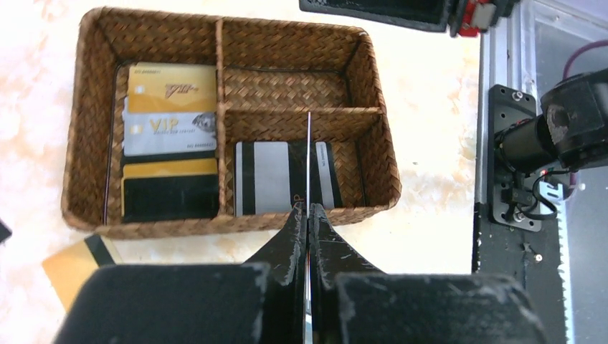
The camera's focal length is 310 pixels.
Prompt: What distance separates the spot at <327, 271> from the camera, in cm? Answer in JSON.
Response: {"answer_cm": 7}

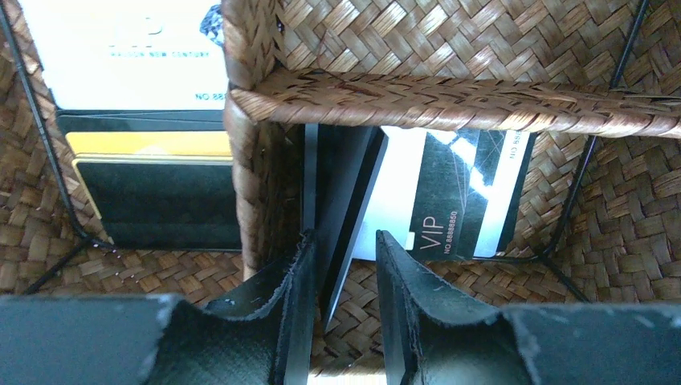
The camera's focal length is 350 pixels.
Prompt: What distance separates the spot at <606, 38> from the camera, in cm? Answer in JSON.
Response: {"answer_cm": 15}

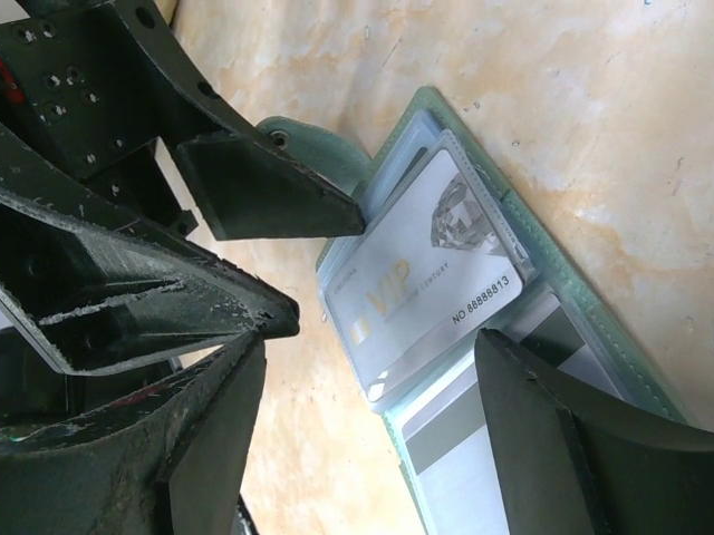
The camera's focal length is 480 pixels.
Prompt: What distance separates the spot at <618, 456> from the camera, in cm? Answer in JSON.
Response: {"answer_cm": 6}

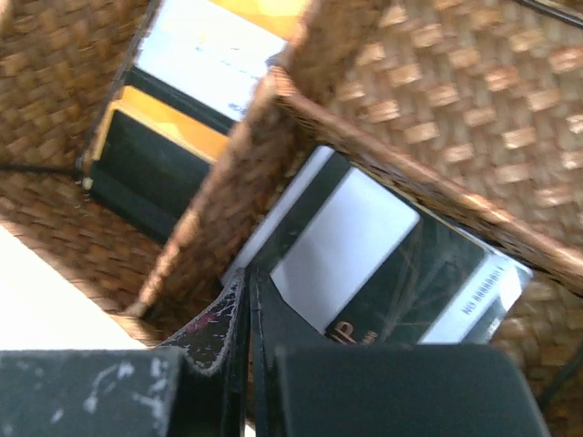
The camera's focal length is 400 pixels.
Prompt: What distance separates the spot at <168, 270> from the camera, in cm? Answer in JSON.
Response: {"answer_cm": 13}

